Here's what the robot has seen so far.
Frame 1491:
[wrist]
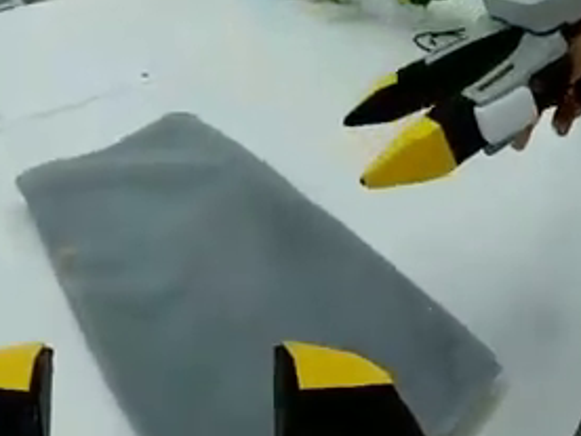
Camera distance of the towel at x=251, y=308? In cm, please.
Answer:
28.8 centimeters
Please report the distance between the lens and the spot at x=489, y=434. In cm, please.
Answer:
22.8 centimeters
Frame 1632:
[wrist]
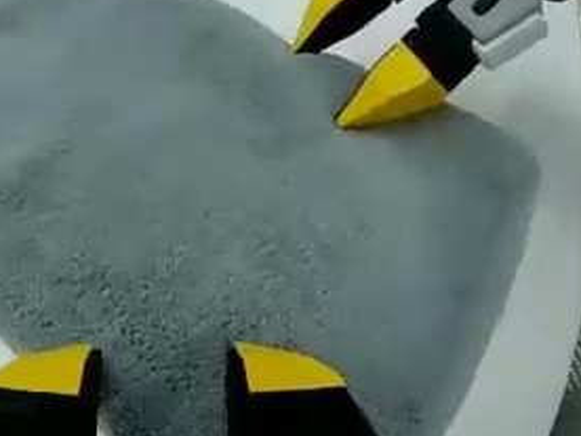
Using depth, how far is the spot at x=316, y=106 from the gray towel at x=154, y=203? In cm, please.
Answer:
8.2 centimeters
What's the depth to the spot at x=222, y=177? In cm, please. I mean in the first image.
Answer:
36.8 centimeters
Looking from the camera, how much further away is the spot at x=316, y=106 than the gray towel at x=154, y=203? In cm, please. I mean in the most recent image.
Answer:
3.9 centimeters
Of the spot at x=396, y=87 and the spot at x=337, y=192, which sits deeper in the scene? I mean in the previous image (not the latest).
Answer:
The spot at x=337, y=192
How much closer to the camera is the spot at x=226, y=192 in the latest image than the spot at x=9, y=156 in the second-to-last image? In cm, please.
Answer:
22.5 centimeters
